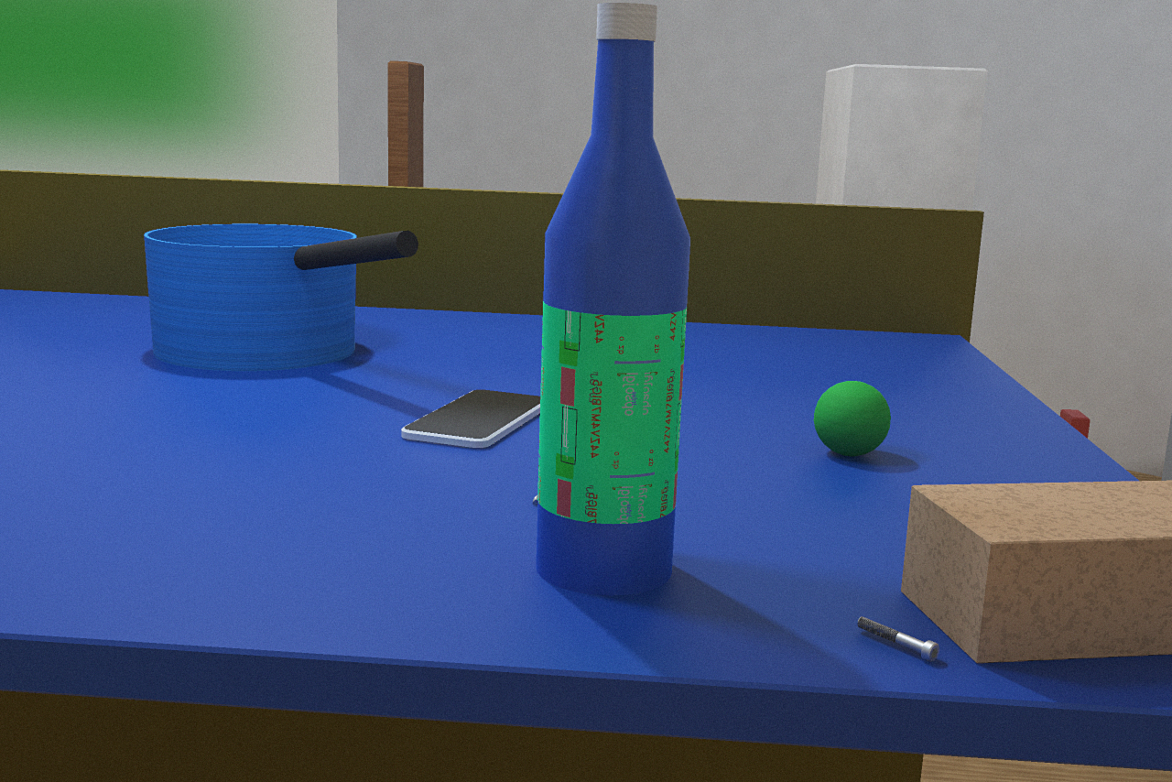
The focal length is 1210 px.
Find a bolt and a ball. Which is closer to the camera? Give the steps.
Bolt: at (901, 638), depth ≈ 58.5 cm
Ball: at (851, 418), depth ≈ 88.3 cm
Comparison: 58.5 < 88.3
Closer to the camera: bolt
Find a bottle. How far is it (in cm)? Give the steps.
Pixel: (613, 338)
Edge pixels: (544, 296), (686, 301)
Size in pixels = sqrt((686 - 544)^2 + (301 - 296)^2) = 142 px
Real size ≈ 7.3 cm
Distance = focal length * real size / size in pixels = 1210 * 7.3 / 142 = 62.2 cm
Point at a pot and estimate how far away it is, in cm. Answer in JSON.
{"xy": [258, 293], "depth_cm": 110.0}
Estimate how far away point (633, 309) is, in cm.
60.4
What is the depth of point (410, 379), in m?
1.107
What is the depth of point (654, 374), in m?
0.617
